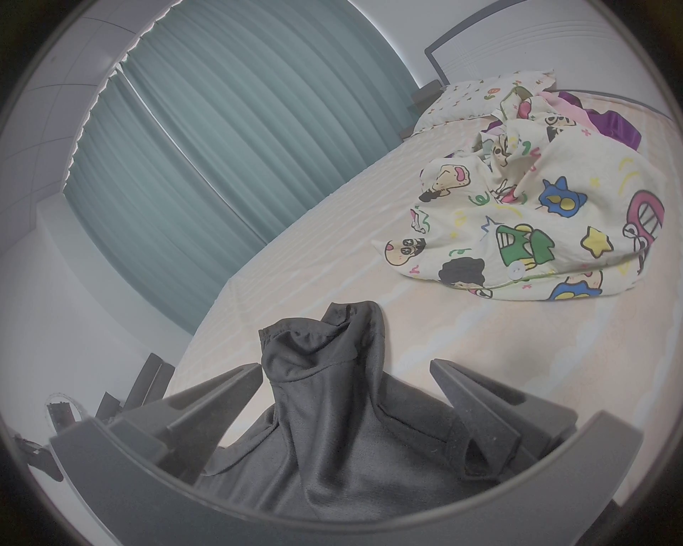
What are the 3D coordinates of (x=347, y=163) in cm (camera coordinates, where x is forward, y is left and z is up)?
(122.7, -4.5, 79.8)

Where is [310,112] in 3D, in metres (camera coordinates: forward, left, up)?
(1.007, 0.209, 1.100)

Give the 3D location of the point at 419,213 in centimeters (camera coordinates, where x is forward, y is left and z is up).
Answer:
(18.5, -8.4, 6.4)

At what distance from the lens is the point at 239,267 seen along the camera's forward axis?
152.1 centimetres

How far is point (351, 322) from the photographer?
0.18 meters

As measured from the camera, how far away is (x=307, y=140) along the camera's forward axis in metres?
1.11

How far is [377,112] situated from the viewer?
106.8 cm

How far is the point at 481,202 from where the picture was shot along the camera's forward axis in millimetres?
139

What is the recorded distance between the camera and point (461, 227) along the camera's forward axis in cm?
15.0

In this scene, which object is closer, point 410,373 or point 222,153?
point 410,373

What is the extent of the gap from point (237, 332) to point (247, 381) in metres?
0.41

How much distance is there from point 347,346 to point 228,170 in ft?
4.93

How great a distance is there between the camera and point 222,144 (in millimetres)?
1004

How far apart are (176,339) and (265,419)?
244.2cm

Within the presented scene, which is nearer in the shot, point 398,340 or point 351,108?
point 398,340

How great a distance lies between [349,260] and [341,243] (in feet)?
0.28

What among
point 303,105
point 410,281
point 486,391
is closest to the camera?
point 486,391

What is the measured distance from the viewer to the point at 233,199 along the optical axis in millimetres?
1224

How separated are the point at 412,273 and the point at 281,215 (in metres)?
1.35

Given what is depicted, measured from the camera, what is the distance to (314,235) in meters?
0.56

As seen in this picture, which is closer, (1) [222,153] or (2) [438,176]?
(2) [438,176]

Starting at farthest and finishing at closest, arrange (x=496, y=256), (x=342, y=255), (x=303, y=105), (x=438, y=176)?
(x=303, y=105) → (x=342, y=255) → (x=438, y=176) → (x=496, y=256)

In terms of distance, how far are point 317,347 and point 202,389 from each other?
0.14 meters
